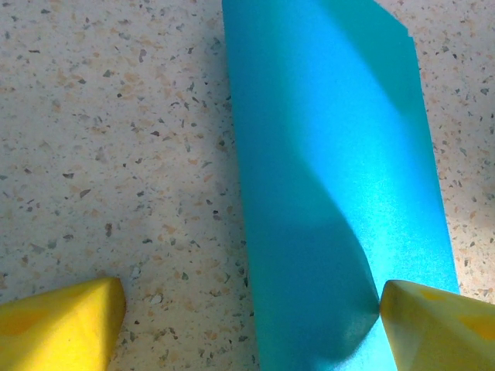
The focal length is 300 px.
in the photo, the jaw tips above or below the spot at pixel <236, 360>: above
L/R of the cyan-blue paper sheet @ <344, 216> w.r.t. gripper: right
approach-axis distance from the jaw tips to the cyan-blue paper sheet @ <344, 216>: 0.7 cm
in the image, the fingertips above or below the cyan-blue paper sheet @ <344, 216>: below
